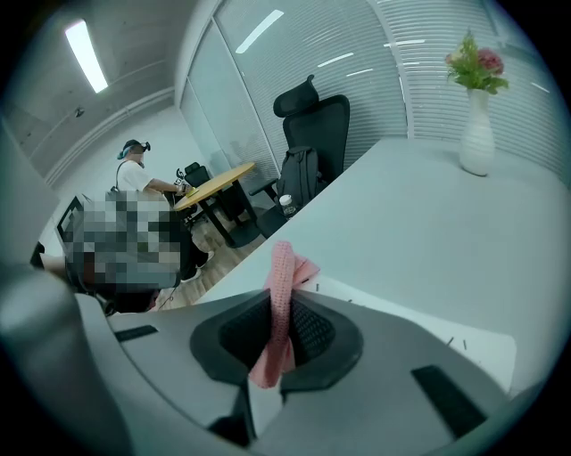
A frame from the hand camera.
The pink cloth located at x=281, y=303 sits 83 millimetres from the camera.
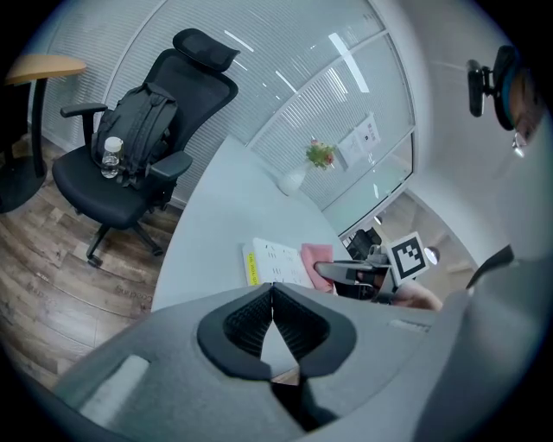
The spot at pixel x=206, y=203 sits 207 millimetres from the camera.
